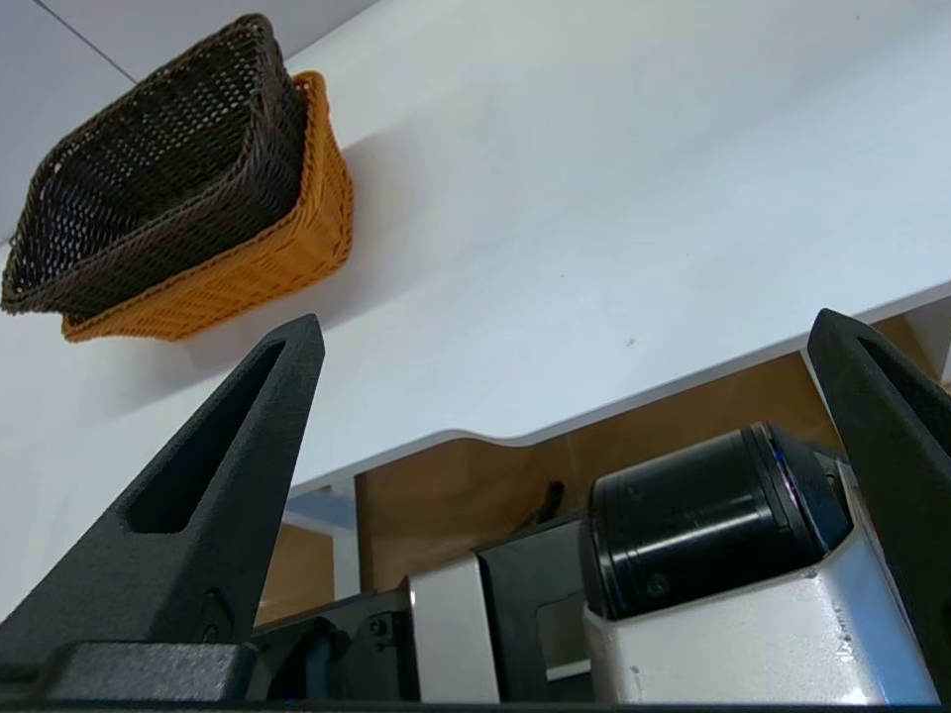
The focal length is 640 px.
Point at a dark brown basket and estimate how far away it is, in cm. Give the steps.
Location: (167, 181)
Edge pixels: (3, 281), (297, 94)
Span in the image = √((297 - 3)² + (281 - 94)²) = 348 px
Real span ≈ 31.4 cm
Distance = focal length × real span / span in the image = 640 × 31.4 / 348 = 57.7 cm
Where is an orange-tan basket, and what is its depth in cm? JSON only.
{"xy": [294, 254], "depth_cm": 52.1}
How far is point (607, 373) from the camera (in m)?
0.394
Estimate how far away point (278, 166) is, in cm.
50.3
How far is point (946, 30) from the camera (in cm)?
39.7
